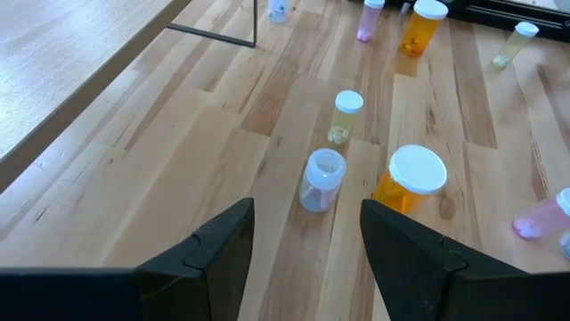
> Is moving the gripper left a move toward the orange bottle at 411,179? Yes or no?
no
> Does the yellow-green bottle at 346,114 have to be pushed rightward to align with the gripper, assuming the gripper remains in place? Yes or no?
no
